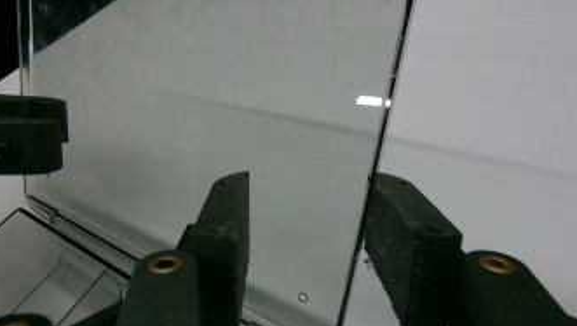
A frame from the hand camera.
### Would pixel 49,248 be more than 390 mm from the camera in this shot? (yes/no)
no

### distance from camera to pixel 473,77 in mm? Just the number.
257

### Say the depth of pixel 495,290. I need it in mm. Just the number.
62

### How long would a straight line from pixel 495,290 to pixel 49,248 be in mm? Just the number.
229

### I want to know how far pixel 11,133 is from the camera. I need it in mm. Just the number.
150

### How far would I have to move to get from pixel 11,133 to pixel 565,91 in a straight line in mm? Just the number.
290

